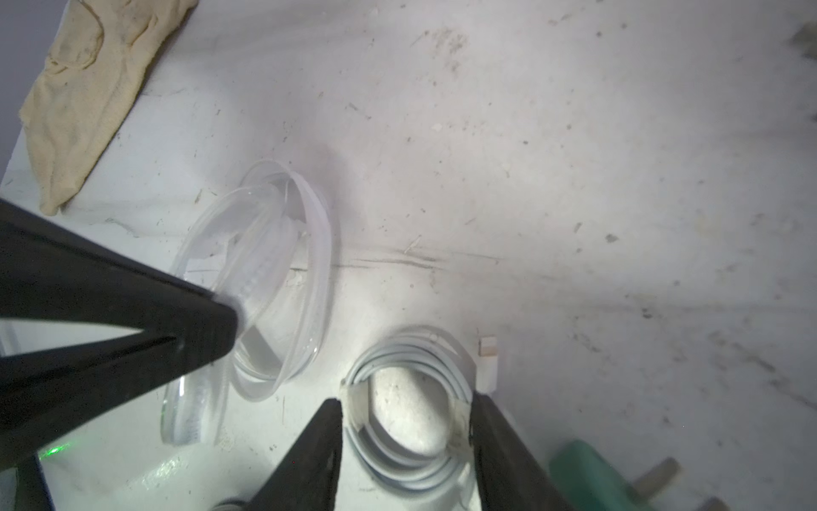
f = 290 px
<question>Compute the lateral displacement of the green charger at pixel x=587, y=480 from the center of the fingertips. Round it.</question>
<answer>Right: 0.06 meters.</answer>
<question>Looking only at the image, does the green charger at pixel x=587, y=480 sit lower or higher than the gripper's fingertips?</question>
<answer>Lower.</answer>
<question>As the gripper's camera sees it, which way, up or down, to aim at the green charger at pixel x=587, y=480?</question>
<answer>Down.</answer>
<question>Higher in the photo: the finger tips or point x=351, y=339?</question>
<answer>Point x=351, y=339.</answer>
